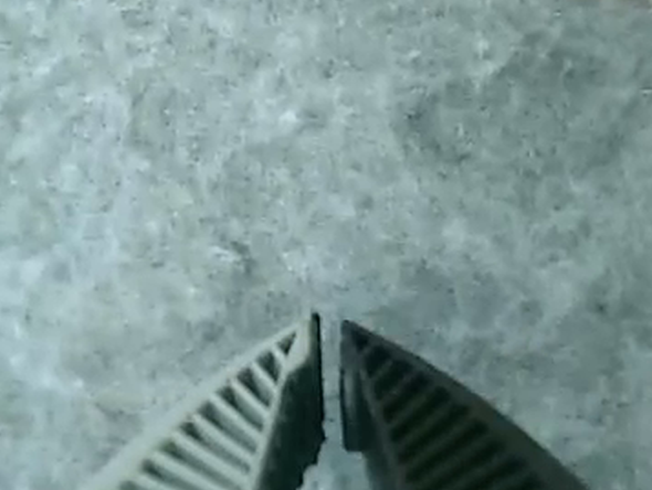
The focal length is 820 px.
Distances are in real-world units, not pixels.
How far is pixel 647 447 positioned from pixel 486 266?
0.051 m

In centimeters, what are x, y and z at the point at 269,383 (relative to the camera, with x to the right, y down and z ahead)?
(-0.8, 2.0, 12.3)

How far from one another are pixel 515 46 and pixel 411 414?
0.338 feet

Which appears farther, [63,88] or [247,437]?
[63,88]

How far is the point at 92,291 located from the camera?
0.176 m

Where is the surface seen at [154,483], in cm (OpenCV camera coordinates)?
(-2.0, 2.8, 10.0)

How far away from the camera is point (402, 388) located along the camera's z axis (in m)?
0.122

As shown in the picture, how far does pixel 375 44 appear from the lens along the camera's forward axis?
0.186 metres

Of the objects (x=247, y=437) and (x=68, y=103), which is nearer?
(x=247, y=437)

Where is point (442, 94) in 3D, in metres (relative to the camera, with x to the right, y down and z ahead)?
(0.026, -0.034, 0.183)

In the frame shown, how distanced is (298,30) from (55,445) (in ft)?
0.332

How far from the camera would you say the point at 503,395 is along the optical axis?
0.171m

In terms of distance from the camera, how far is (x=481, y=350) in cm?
17.3

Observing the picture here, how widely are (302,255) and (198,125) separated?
0.036 meters

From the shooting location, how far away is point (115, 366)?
0.569 ft

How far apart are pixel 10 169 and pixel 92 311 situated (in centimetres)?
3.5

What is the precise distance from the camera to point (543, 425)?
0.560ft

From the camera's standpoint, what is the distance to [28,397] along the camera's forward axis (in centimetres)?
17.3

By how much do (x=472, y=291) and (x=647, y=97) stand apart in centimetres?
6.1

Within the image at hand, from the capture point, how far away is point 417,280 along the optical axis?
6.92 inches
